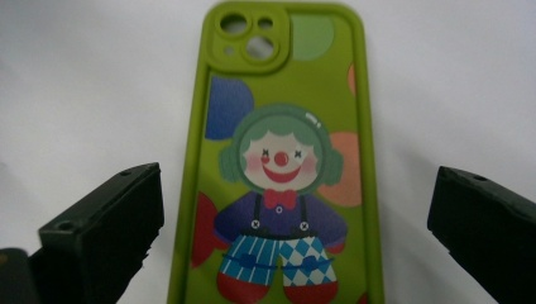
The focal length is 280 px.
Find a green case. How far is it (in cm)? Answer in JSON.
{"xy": [278, 237], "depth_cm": 10.1}
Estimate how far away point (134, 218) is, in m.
0.071
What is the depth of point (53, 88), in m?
0.133
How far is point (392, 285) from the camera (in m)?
0.105
